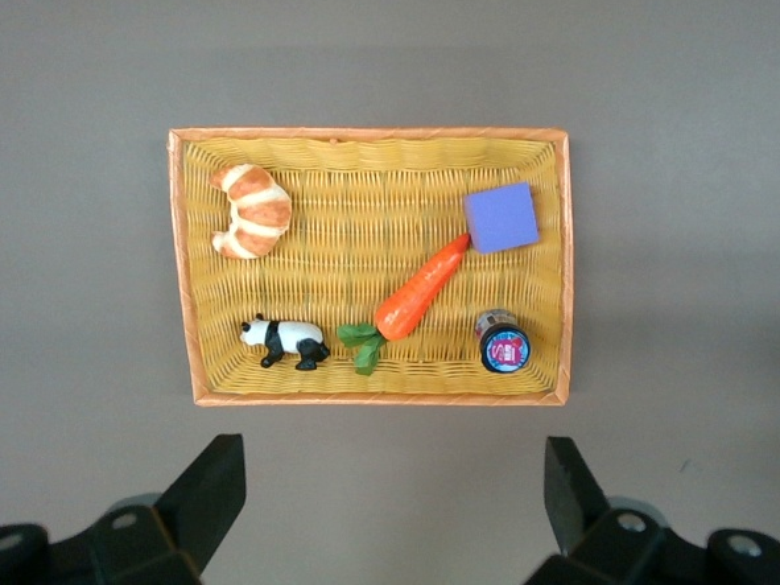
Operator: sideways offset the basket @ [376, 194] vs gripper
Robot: 2 inches left
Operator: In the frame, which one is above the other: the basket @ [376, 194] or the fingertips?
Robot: the basket @ [376, 194]
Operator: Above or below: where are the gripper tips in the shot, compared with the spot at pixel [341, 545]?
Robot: above
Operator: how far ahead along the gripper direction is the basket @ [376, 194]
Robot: 16 inches
